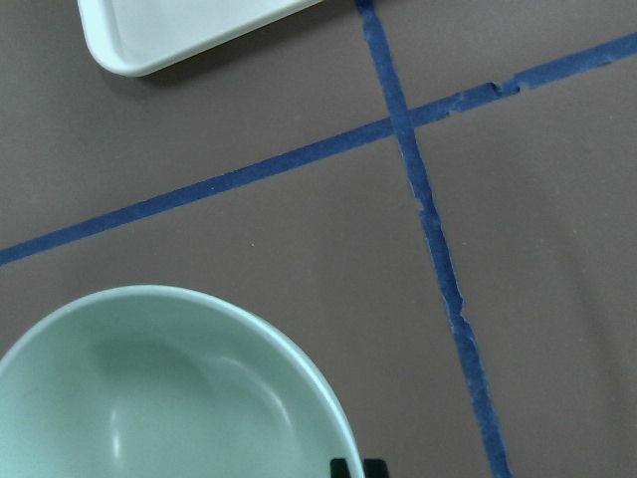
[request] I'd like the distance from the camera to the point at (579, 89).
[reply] The point at (579, 89) sits 22.3 cm from the camera.
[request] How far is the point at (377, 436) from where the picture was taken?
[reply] The range from the camera to the point at (377, 436) is 24.5 cm.
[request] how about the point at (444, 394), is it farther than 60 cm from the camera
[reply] no
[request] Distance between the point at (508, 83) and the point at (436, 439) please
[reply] The point at (436, 439) lies at a distance from the point at (508, 83) of about 18.5 cm.
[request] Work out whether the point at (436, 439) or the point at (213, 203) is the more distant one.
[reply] Depth comparison of the point at (436, 439) and the point at (213, 203): the farther is the point at (213, 203).
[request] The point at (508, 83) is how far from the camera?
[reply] The point at (508, 83) is at a depth of 23.1 cm.
